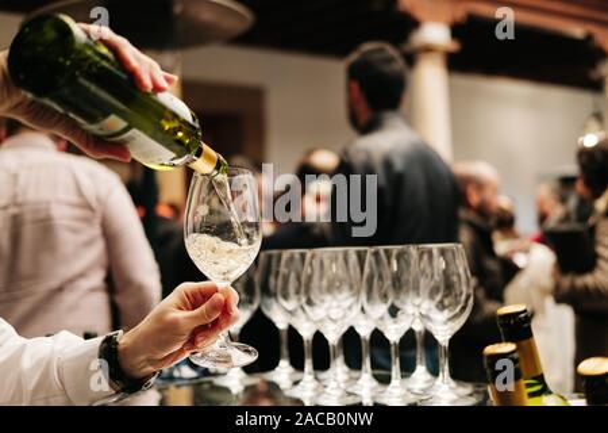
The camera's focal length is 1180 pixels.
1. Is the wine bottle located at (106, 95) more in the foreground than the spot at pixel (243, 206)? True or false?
True.
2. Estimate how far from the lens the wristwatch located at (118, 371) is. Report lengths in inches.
The wristwatch located at (118, 371) sits about 56 inches away.
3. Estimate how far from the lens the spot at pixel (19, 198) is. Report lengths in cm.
Its depth is about 204 centimeters.
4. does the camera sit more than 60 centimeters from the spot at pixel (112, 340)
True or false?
True.
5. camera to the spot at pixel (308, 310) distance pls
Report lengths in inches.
Looks like 74 inches.
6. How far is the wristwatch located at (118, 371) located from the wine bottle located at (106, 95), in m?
I get 0.34 meters.
